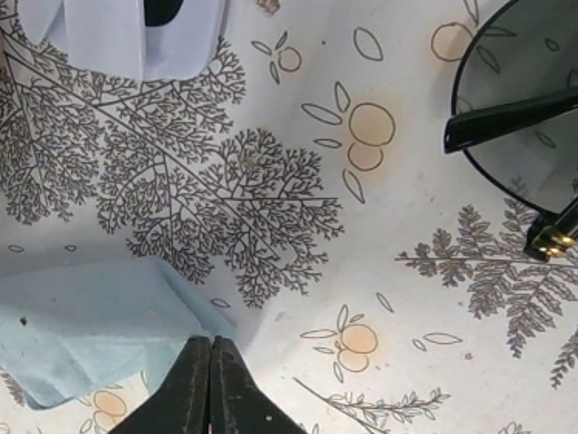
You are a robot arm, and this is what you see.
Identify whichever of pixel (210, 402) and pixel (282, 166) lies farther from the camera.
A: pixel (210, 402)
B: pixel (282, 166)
B
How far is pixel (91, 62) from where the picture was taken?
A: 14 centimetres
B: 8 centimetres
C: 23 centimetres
A
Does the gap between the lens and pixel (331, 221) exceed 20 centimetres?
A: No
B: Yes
A
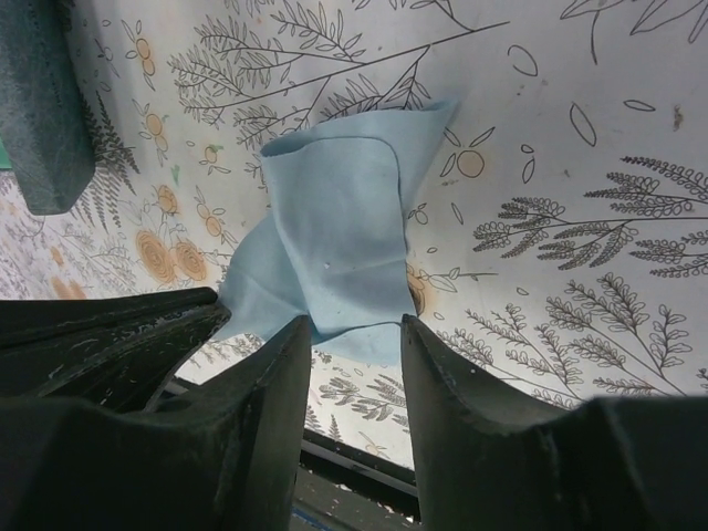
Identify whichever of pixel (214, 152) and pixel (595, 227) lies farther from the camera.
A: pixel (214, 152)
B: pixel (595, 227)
A
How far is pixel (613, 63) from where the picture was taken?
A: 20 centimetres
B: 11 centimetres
B
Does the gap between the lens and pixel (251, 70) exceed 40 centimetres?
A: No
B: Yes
A
